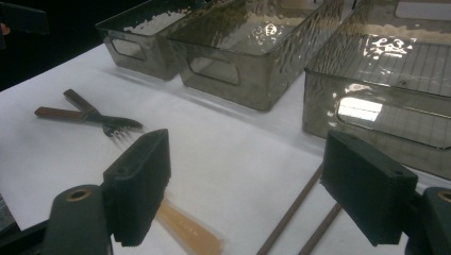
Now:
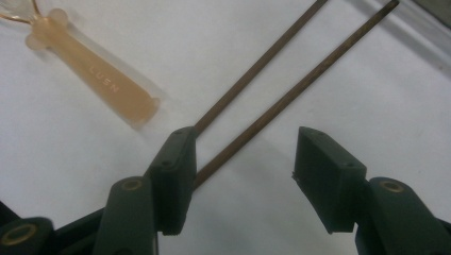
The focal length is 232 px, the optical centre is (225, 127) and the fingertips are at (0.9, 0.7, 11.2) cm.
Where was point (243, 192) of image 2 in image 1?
out of view
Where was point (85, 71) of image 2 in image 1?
[177, 225]
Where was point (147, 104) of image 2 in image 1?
[215, 245]
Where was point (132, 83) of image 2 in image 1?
[206, 230]
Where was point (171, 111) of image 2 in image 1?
[232, 252]
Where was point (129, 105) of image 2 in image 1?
[204, 246]
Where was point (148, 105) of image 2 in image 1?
[216, 246]
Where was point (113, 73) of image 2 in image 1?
[193, 225]
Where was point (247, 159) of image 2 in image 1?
out of view
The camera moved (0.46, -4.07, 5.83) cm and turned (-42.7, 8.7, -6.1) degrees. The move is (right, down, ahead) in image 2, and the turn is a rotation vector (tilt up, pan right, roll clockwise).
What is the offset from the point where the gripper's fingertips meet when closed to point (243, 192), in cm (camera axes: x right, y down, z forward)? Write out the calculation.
Same point in image 1: out of view, so can't triangulate
Depth ≈ 13.2 cm
Right of the camera = (x - centre x) × depth / focal length = (243 - 225) × 13.2 / 232 = 1.0 cm
Down from the camera = (y - centre y) × depth / focal length = (192 - 127) × 13.2 / 232 = 3.7 cm
Offset = (right, down, depth) - fingertips = (1.0, 3.7, 13.2) - (0.9, 0.7, 11.2) = (0.1, 3.0, 2.0) cm
Would closing now pinch that exact spot? no
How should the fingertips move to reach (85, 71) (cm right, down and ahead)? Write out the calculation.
Same point in image 1: (177, 225)
Lens distortion: small
With the camera's turn undone = (177, 225) rotated by (42.7, -8.7, 6.1) degrees = (137, 36)
Shift in x = 137 - 85 = 52 px
Pixels from centre = 137 - 225 = -88 px
Depth = (focal length × move right - pixels from centre × move ahead) / shift = (232 × 0.46 - (-88) × 5.83) / 52 = (106.72 - (-513.04)) / 52 = 619.76 / 52 = 11.9 cm
Right of the camera = (x - centre x) × depth / focal length = (85 - 225) × 11.9 / 232 = -7.2 cm
Down from the camera = (y - centre y) × depth / focal length = (71 - 127) × 11.9 / 232 = -2.9 cm
Offset = (right, down, depth) - fingertips = (-7.2, -2.9, 11.9) - (0.9, 0.7, 11.2) = (-8.1, -3.6, 0.7) cm
Would closing now pinch that exact spot? no
